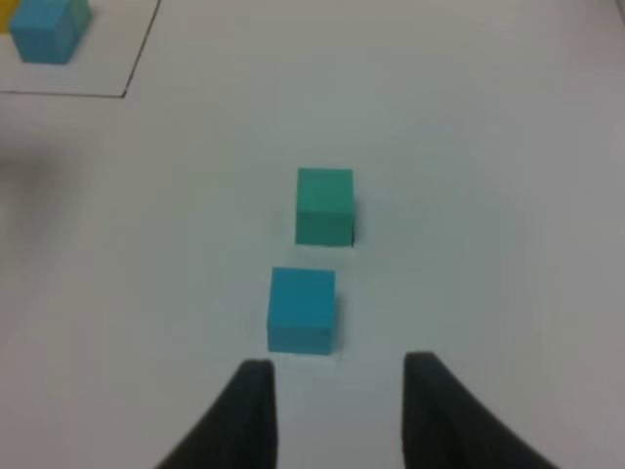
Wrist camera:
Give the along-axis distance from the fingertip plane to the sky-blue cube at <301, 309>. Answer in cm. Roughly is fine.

Roughly 22 cm ahead of the tips.

